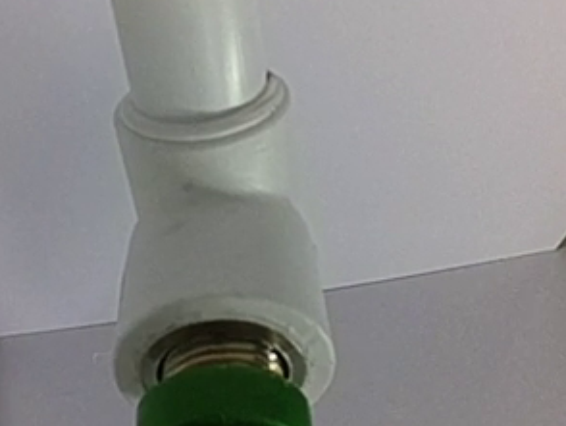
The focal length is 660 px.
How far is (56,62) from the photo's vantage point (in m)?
0.461

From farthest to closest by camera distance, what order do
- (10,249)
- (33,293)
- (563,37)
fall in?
(33,293) → (10,249) → (563,37)

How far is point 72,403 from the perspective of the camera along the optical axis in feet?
2.955

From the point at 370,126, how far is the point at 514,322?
51.4cm

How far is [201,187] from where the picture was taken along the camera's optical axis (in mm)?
109

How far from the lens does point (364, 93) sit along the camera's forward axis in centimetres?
57.6

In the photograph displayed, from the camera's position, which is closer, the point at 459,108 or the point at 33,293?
the point at 459,108

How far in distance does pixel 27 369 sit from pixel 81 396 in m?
0.096

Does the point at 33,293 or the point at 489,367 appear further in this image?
the point at 489,367

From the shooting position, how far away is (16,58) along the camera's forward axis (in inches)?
17.65

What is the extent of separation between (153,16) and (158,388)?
0.056 meters

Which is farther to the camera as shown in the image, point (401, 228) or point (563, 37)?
point (401, 228)

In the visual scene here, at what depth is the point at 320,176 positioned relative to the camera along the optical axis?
68.7 cm

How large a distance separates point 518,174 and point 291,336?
2.417 feet

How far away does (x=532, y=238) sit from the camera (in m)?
0.969

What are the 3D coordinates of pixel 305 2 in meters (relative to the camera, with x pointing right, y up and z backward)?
(0.017, 0.152, -0.461)

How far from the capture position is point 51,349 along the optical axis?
3.070ft

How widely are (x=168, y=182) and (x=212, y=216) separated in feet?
0.034

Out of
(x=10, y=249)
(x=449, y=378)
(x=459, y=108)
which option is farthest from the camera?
(x=449, y=378)

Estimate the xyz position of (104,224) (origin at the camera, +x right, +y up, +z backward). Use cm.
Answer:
(-19.3, -1.2, -69.6)

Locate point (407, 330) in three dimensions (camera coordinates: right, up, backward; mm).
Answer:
(188, -176, -970)

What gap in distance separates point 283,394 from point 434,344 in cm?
91.4

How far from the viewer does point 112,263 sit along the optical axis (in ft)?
2.572
